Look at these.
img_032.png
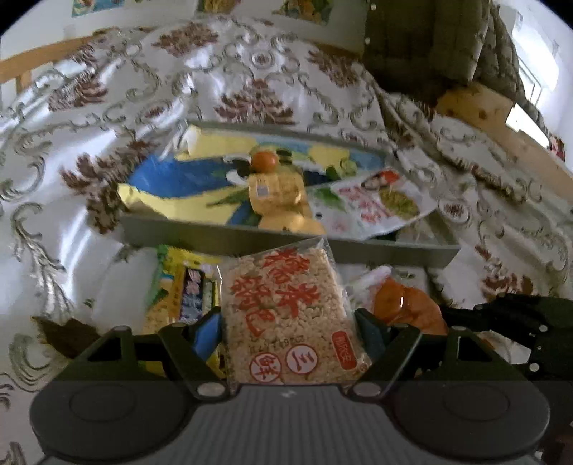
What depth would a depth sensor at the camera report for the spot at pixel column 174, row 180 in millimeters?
285 millimeters
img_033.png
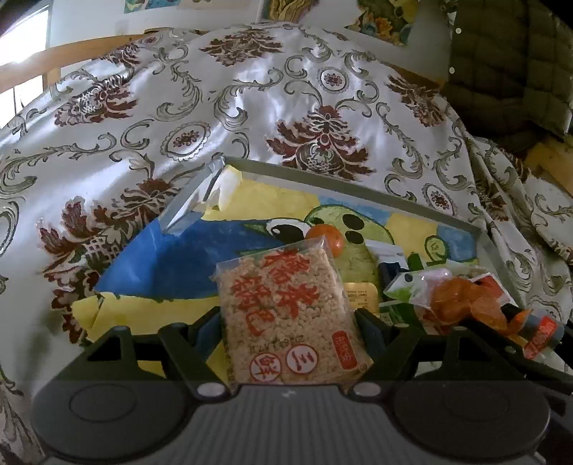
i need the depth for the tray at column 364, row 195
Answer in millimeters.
300 millimeters
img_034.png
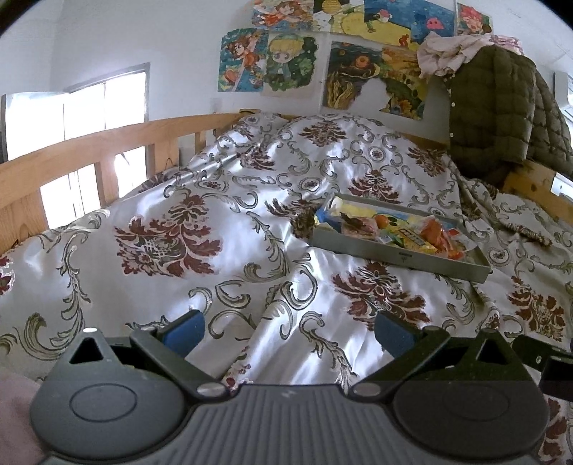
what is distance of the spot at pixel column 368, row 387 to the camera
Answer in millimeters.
61 millimeters
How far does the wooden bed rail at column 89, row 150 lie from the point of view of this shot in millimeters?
340 millimeters
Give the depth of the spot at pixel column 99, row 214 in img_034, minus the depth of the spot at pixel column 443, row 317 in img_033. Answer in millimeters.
166 millimeters
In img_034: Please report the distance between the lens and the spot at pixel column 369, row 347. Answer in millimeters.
274 millimeters
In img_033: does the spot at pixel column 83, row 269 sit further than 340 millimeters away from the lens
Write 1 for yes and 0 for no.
0
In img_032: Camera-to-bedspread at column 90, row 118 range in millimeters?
293 millimeters
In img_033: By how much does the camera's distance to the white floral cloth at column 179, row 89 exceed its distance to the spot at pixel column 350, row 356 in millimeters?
227 millimeters
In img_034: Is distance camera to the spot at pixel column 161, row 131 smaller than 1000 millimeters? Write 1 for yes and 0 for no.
1
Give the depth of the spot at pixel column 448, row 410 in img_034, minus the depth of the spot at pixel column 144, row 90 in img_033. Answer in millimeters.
-288 millimeters
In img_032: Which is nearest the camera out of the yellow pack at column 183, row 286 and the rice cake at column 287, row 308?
the rice cake
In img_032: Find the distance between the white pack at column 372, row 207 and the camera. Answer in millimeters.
282 millimeters
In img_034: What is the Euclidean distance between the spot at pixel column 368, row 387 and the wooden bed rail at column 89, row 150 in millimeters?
505 millimeters
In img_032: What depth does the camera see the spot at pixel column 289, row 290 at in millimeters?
146 millimeters
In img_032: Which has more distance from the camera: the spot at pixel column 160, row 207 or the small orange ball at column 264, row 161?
the small orange ball at column 264, row 161
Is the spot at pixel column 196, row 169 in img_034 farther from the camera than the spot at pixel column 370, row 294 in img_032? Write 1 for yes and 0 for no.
1
